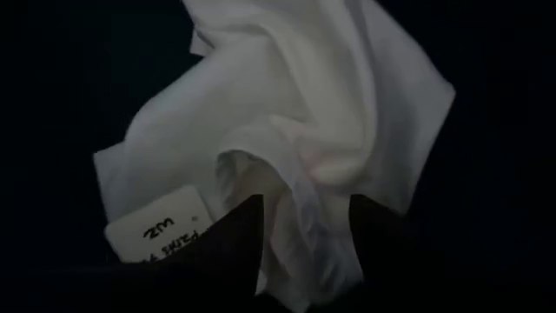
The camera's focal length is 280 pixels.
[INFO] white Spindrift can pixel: Not in the image
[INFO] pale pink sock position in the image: No pale pink sock visible
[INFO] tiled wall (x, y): Not in this picture
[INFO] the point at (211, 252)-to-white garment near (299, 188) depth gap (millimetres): 61
